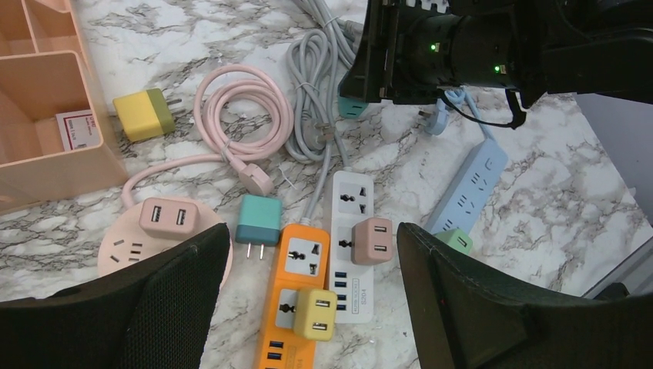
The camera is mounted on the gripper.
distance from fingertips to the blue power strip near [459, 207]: 31 centimeters
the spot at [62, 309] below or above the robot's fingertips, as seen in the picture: below
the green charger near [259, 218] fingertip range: 19 centimeters
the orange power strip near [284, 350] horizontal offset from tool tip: 3 centimeters to the left
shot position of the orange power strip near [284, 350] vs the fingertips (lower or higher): lower
